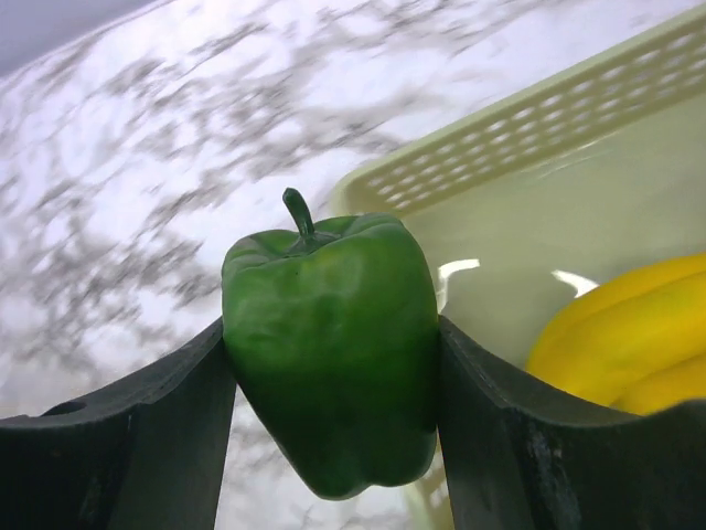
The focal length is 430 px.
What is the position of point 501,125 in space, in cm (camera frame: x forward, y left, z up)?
(23.8, -8.0, 7.8)

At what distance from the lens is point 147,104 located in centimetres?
48.2

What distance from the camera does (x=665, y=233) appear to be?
0.253 metres

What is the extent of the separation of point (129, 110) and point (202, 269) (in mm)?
229

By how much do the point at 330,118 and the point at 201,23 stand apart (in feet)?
0.705

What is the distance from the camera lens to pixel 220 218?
1.354 feet

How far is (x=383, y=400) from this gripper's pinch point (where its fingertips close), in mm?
38

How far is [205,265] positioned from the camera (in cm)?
41.3

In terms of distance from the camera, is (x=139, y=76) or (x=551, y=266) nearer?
(x=551, y=266)

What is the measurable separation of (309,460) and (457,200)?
0.748ft

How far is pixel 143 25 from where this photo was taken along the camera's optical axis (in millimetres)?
502

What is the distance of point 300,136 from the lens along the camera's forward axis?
0.383m

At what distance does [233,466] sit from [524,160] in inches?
13.27

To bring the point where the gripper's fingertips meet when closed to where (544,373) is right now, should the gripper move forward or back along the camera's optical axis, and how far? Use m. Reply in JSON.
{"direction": "forward", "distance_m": 0.076}

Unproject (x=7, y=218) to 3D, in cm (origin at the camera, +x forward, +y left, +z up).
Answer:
(58.3, 47.6, 6.7)

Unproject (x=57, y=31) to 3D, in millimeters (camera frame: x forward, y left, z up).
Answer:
(561, 390, 309)

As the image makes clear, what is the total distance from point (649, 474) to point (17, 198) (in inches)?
28.87

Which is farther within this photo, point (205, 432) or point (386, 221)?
point (386, 221)

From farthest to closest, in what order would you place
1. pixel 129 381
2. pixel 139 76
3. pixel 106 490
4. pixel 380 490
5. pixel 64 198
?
pixel 64 198
pixel 139 76
pixel 380 490
pixel 129 381
pixel 106 490

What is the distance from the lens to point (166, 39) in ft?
1.582

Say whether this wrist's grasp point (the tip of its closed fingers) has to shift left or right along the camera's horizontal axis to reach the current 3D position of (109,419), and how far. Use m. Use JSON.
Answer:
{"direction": "left", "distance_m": 0.031}

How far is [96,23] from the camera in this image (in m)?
0.543

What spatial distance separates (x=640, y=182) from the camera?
261 millimetres

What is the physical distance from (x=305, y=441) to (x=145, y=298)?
381mm

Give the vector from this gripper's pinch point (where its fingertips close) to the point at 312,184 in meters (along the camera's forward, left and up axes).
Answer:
(0.222, 0.031, 0.090)

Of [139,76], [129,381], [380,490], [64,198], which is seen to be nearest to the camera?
[129,381]

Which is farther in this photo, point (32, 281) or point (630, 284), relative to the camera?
point (32, 281)
